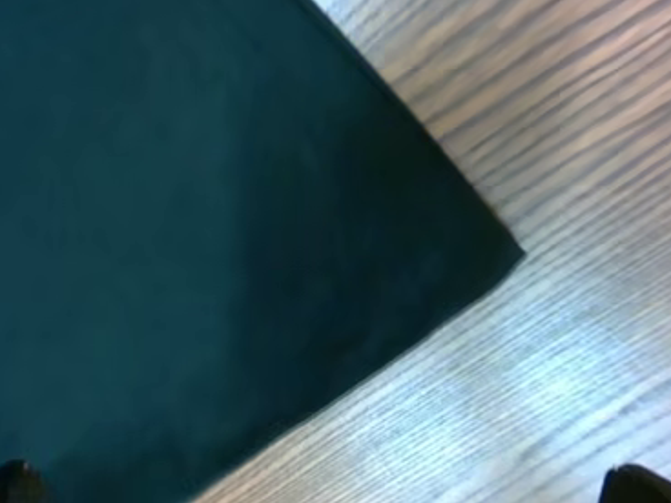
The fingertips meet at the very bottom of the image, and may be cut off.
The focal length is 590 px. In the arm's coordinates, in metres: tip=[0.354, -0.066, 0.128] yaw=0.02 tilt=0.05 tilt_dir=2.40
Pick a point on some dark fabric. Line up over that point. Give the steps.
Dark fabric: at (113, 219)
Going straight down, the gripper lands at: (337, 229)
Error right in the picture ≈ -0.086 m
Error up in the picture ≈ 0.002 m
Picture right, in the arm's axes = (cos(yaw), sin(yaw)) = (cos(0.02), sin(0.02)) = (1.000, 0.020)
Picture up, in the arm's axes = (-sin(yaw), cos(yaw)) = (-0.020, 1.000)
Move = error right × picture right + error up × picture up = -0.086 × (1.000, 0.020) + 0.002 × (-0.020, 1.000) = (-0.086, 0.000) m
Target = tip + move = (0.354, -0.066) + (-0.086, 0.000) = (0.268, -0.066) m
Length of the move = √((-0.086)² + 0.000²) = 0.086 m
Already lined up (within 0.02 m)? 0.086 ≥ 0.02, so no
